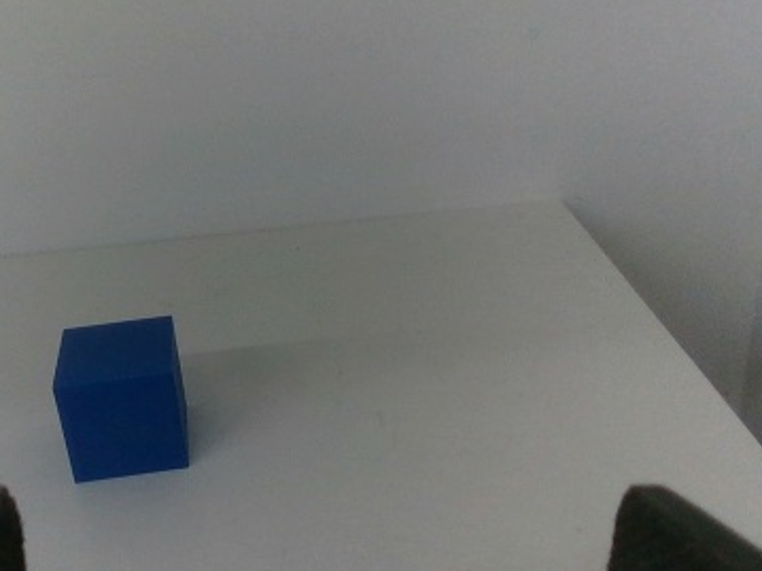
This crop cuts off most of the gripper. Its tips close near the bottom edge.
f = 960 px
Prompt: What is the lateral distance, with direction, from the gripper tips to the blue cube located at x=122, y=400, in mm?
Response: Left: 65 millimetres.

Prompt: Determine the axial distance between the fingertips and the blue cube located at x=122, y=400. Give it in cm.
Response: 25.7 centimetres.

